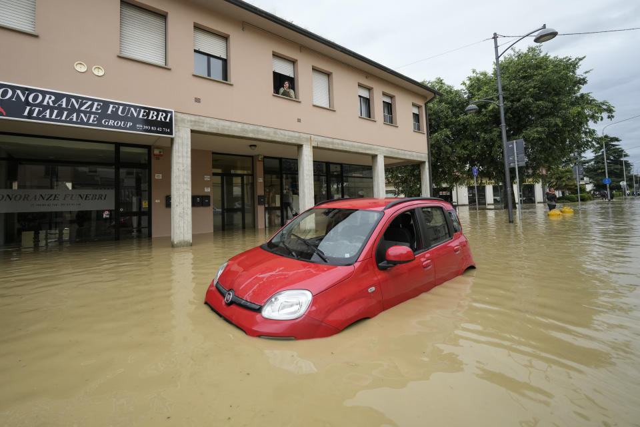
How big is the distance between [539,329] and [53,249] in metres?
10.5

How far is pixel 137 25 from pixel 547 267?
35.7ft

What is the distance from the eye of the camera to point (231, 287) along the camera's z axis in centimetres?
288

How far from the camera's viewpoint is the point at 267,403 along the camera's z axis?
1.75 meters

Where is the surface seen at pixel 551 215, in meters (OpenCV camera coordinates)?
(11.71, 0.12, 15.44)

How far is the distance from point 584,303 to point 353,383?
121 inches

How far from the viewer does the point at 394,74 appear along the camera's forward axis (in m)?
13.9

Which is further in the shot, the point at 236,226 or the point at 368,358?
the point at 236,226

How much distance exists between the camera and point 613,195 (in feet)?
184

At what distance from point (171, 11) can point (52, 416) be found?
994cm

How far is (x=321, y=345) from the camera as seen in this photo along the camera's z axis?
2.37 m

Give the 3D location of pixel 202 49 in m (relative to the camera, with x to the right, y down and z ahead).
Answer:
(-3.54, -4.94, 9.18)

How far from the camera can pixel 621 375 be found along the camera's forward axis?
2002 mm

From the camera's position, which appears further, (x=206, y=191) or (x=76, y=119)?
(x=206, y=191)

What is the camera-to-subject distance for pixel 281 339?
241 cm

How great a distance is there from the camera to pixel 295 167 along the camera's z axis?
15.3 m

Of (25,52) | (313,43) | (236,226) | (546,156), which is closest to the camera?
(25,52)

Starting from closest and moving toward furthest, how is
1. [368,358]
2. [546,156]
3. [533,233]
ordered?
[368,358]
[533,233]
[546,156]

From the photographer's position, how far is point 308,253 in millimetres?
3178

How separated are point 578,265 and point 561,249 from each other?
1.72 meters

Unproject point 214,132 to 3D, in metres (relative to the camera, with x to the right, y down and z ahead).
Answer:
(-3.12, -2.39, 9.02)

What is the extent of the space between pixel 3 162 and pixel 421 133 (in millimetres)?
16484

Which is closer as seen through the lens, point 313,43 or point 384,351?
point 384,351
